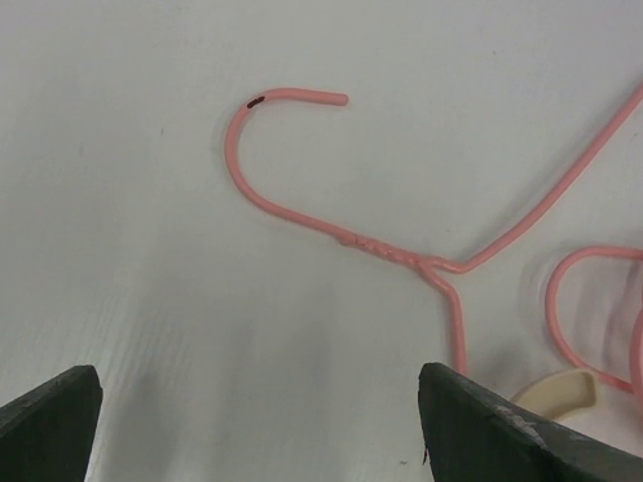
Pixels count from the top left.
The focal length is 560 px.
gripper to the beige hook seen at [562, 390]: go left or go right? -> Hmm, right.
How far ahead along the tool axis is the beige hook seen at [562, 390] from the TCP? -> Estimated 2.5 centimeters.
